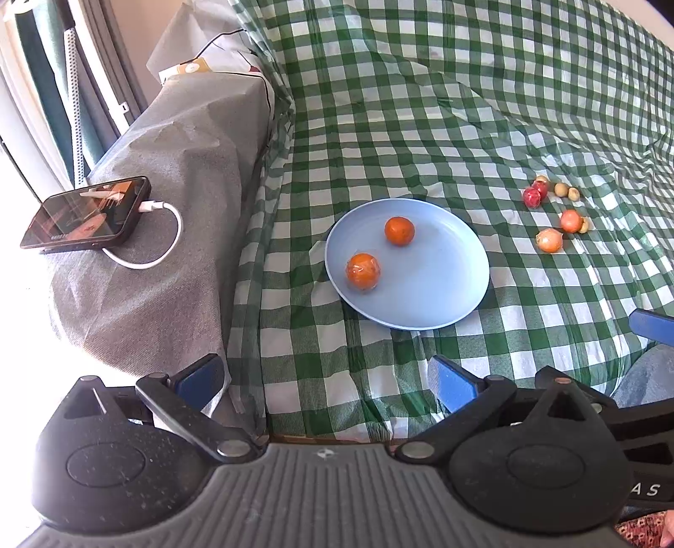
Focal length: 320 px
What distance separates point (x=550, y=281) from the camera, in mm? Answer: 344 mm from the camera.
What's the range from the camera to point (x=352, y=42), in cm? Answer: 50.3 cm or so.
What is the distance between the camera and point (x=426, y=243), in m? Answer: Looks like 0.386 m.
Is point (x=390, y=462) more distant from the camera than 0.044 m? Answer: Yep
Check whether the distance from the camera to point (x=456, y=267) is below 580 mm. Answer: Yep
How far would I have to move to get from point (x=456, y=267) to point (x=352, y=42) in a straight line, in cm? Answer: Just about 50.2 cm.
